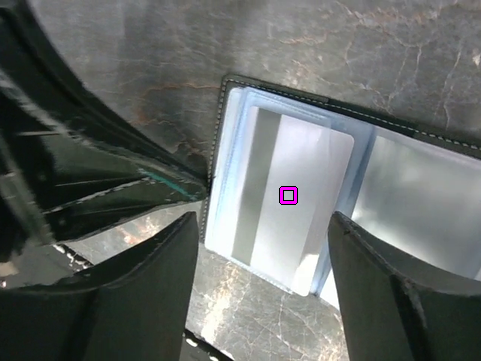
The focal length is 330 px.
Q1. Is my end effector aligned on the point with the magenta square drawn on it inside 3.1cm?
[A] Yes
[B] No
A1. A

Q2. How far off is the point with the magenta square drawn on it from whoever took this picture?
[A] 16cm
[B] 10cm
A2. A

